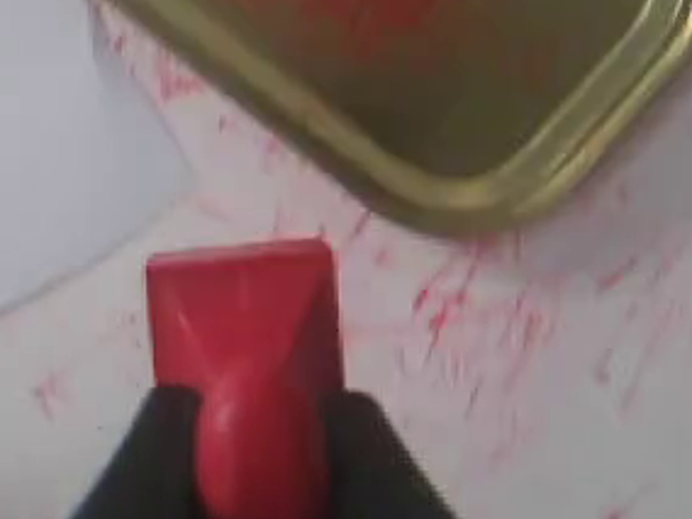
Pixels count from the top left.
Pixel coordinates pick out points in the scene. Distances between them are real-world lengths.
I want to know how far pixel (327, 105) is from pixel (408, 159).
2 centimeters
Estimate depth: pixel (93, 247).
23 centimeters
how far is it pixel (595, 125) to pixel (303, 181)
6 centimeters
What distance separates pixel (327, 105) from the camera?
23 centimeters
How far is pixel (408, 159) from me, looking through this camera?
23 centimeters
